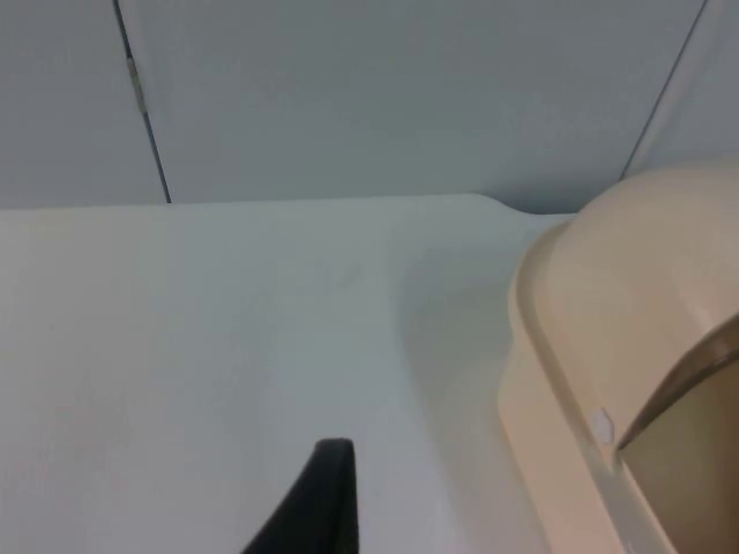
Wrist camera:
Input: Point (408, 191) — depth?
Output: 62.4 centimetres
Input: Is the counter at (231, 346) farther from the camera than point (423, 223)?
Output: no
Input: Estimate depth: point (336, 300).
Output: 55.0 centimetres
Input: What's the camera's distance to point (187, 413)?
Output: 48.0 centimetres
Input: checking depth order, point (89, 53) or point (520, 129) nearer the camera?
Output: point (89, 53)
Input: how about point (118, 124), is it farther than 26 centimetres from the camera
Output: yes
